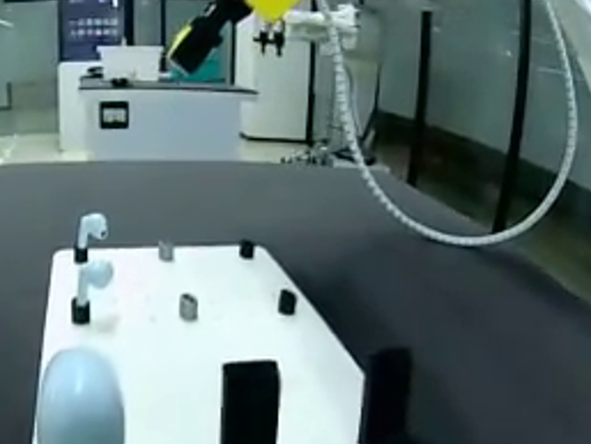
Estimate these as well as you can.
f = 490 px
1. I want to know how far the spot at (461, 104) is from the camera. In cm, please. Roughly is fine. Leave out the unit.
318
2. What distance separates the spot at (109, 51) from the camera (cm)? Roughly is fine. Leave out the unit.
244
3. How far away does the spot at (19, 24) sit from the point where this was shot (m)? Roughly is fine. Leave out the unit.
3.75
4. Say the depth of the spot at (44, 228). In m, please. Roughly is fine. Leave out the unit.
0.38
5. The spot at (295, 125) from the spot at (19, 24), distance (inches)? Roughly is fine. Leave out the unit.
108
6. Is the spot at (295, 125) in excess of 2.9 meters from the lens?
Yes.
